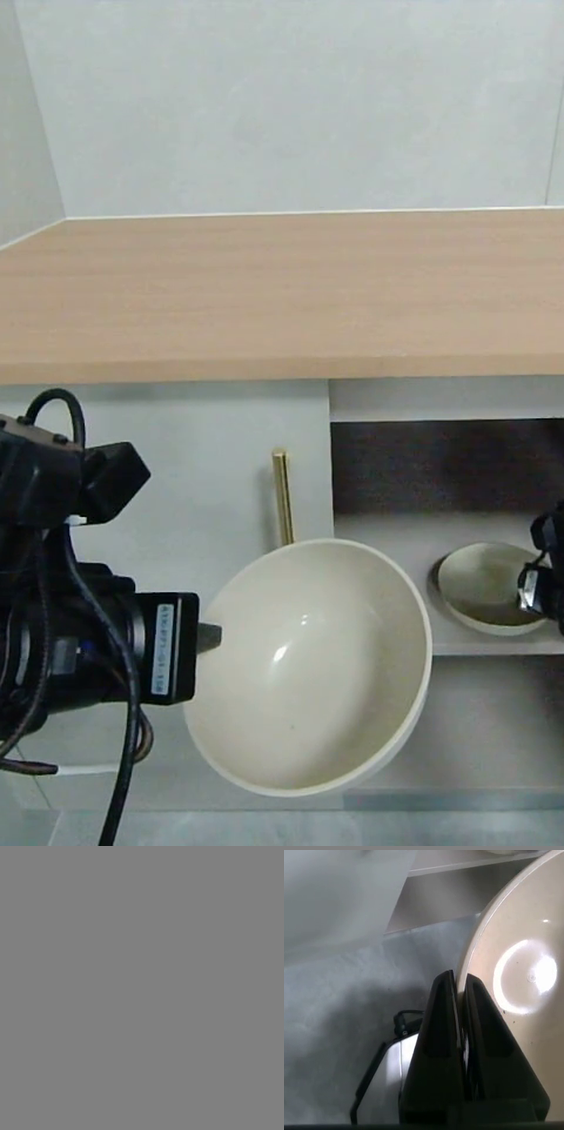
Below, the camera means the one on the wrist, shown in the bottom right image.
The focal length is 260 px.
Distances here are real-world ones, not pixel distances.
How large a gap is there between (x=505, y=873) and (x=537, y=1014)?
64.1 cm

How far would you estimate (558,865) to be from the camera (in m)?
0.117

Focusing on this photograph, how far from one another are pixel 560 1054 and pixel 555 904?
9.3 cm

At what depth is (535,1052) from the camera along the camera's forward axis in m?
0.159

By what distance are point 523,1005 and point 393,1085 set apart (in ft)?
1.366

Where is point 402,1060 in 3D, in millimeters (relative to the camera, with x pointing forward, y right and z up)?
(522, -43, -145)

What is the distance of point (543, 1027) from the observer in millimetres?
162

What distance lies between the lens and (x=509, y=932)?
143 mm

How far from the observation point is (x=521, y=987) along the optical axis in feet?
0.520

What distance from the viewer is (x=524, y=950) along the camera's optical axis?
153 millimetres

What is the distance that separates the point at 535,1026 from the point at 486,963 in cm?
5.9

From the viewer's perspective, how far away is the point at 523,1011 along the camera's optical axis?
0.528ft

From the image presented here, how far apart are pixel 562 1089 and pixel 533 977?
0.071 m

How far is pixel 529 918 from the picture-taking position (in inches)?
5.61

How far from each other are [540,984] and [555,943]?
0.090 ft

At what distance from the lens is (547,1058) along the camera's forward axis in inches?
6.19

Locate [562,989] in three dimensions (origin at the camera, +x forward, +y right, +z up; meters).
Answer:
(0.161, 0.091, 0.000)

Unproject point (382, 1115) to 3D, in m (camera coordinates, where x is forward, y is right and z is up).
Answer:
(0.497, -0.081, -0.247)
